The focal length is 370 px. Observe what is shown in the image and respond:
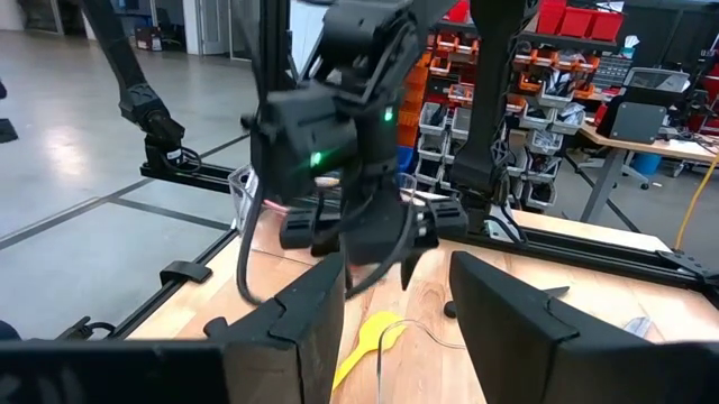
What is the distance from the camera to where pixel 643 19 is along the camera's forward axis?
11.692 feet

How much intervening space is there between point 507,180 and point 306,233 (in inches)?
14.82

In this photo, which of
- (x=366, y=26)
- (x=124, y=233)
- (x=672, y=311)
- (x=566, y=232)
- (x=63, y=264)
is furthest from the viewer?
(x=124, y=233)

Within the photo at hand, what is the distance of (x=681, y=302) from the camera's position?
0.530 m

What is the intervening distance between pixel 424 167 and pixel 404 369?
6.746ft

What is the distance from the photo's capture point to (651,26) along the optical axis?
357.3 centimetres

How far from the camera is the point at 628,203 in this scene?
3087mm

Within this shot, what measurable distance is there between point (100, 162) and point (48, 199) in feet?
2.141

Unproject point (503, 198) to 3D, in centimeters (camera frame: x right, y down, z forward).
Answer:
(23.3, -0.9, 58.8)

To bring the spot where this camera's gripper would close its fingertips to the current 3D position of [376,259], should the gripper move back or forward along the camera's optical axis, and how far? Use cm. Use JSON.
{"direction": "forward", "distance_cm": 18.3}

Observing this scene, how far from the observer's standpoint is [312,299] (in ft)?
0.239

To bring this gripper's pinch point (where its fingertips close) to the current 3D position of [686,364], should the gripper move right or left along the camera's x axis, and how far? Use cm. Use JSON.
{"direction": "right", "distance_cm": 2.2}

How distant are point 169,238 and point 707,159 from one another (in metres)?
2.807

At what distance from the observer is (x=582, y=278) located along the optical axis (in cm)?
55.8

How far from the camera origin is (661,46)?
11.870 ft

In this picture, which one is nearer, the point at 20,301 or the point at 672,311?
the point at 672,311

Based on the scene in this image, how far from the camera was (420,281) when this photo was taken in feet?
1.694

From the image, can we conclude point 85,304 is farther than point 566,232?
Yes

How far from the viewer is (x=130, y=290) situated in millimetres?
1607

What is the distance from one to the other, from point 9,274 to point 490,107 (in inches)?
84.37

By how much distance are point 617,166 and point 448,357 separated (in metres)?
2.380

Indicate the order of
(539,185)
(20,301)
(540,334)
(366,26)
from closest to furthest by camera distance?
(540,334)
(366,26)
(20,301)
(539,185)

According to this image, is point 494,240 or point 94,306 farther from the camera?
point 94,306

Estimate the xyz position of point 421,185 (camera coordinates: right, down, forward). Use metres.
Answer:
(0.398, -0.116, 2.375)

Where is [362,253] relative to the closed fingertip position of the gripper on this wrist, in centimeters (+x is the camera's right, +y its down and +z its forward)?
(-1.0, 2.1, 18.2)

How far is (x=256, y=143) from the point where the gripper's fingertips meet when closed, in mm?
187

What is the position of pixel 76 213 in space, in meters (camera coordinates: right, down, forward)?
(-1.688, 0.062, 2.116)
